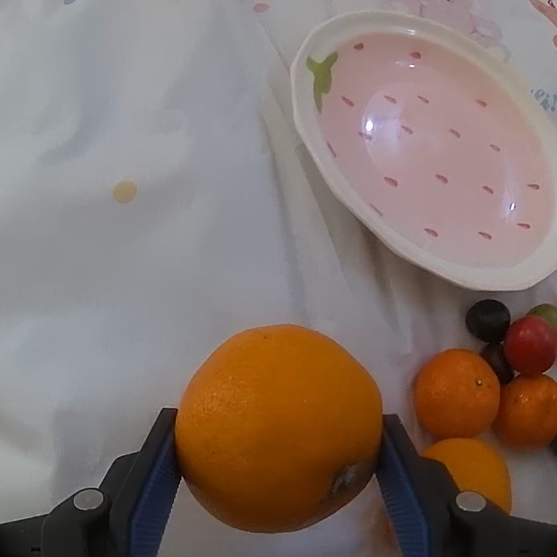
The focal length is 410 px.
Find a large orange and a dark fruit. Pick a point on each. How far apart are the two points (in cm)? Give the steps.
Large orange: pixel (281, 415), depth ≈ 9.1 cm
Dark fruit: pixel (488, 319), depth ≈ 19.6 cm
Offset across the image ≈ 11.2 cm
Depth offset = 19.6 − 9.1 = 10.5 cm
Total distance = √(offset across the image² + depth offset²) = √(11.2² + 10.5²) = 15.4 cm
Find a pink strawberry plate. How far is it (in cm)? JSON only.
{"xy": [421, 133], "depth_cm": 22.7}
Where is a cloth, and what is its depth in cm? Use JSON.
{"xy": [52, 310], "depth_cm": 15.9}
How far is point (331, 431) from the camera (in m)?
0.093
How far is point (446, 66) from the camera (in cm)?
23.4
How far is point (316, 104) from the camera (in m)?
0.198
